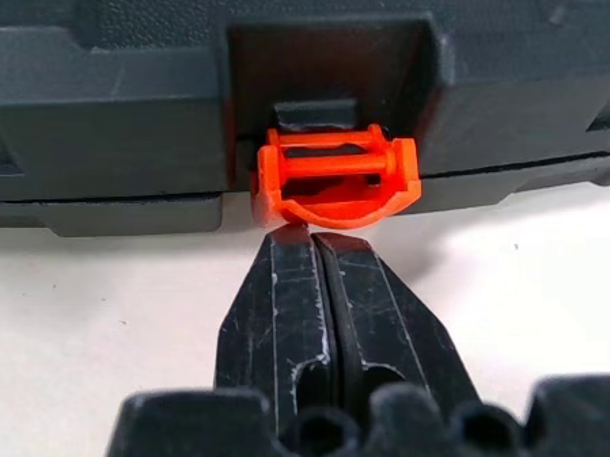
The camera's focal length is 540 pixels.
Query: Estimate the camera's range to the orange latch at (338, 176).
[A] 29.4 cm [B] 10.6 cm [C] 17.7 cm [D] 48.8 cm
Result: [B] 10.6 cm
Query: Please tell me the depth of point (597, 88) as seen from the camera.
[A] 4.5 cm [B] 9.0 cm
Result: [B] 9.0 cm
Query: Compute the depth of point (159, 236) in camera coordinates.
[A] 8.5 cm [B] 33.6 cm [C] 21.2 cm [D] 13.4 cm
Result: [D] 13.4 cm
Query: Give me the depth of point (144, 323).
[A] 18.4 cm [B] 8.5 cm [C] 27.1 cm [D] 12.5 cm
Result: [D] 12.5 cm
Query: If I'm looking through this camera, how far away is point (154, 233)?
[A] 3.3 cm [B] 12.8 cm [C] 6.5 cm
Result: [B] 12.8 cm
